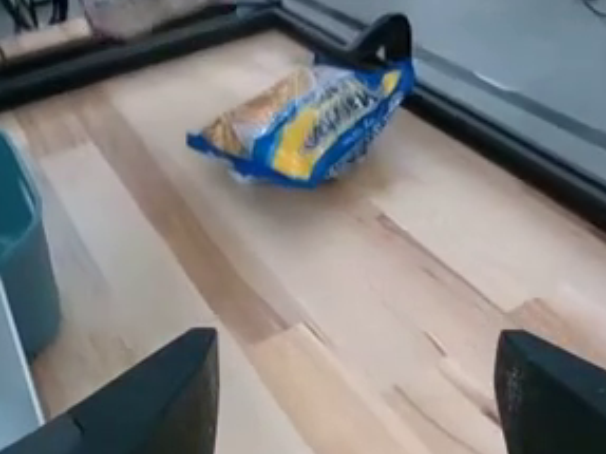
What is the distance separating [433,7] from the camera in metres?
3.395

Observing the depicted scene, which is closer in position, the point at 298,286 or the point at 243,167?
the point at 298,286

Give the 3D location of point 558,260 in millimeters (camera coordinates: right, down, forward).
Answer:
(150, 20, 401)

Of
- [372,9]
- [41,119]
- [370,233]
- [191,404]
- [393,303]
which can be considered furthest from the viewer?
[372,9]

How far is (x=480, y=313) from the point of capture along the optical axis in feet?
1.218

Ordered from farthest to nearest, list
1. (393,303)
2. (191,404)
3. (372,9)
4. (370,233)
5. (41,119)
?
(372,9), (41,119), (370,233), (393,303), (191,404)

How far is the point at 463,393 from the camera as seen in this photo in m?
0.329

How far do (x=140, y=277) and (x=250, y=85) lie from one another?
0.262 metres

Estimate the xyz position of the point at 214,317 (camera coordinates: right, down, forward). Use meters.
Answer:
(-0.050, 0.051, 0.384)

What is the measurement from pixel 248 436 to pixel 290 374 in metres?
0.041

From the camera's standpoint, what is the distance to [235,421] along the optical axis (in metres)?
0.327

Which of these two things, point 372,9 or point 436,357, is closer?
point 436,357

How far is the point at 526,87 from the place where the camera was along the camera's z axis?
2687mm

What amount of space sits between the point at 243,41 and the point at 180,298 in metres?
0.378

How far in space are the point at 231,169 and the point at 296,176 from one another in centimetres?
7.5

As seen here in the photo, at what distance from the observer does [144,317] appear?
15.27 inches

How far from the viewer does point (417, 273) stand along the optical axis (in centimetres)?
40.2

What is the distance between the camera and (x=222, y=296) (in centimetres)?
39.8

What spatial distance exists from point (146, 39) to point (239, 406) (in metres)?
0.461

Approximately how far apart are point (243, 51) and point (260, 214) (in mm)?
276

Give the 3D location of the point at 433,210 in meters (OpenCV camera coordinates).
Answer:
(0.086, -0.011, 0.450)

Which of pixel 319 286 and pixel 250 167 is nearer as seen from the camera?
pixel 319 286

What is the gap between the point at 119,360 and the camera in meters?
0.364
